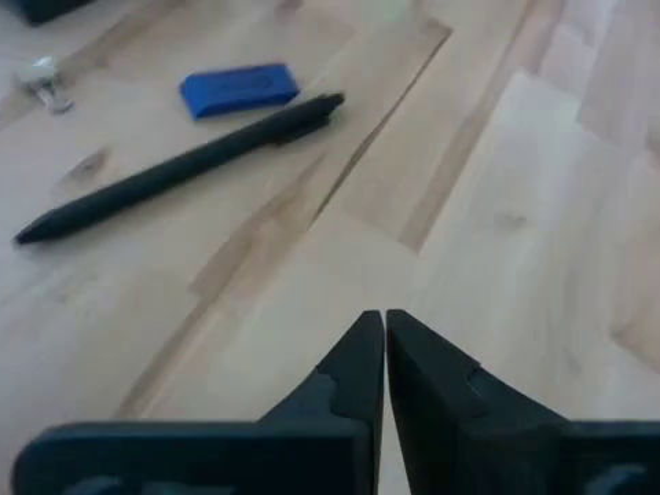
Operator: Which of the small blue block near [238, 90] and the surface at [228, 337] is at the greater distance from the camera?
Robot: small blue block near [238, 90]
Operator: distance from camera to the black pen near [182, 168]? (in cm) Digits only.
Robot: 17.2
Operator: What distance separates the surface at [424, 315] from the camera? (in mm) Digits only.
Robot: 166
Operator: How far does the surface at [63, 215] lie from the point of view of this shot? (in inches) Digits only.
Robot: 6.0
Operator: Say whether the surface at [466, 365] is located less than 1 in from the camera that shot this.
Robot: No
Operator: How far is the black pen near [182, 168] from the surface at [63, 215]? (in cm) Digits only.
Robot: 4.3
